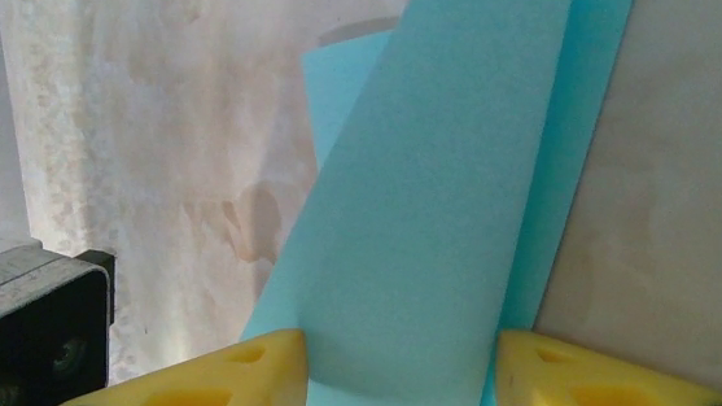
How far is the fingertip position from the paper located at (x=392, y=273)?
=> 0.7 in
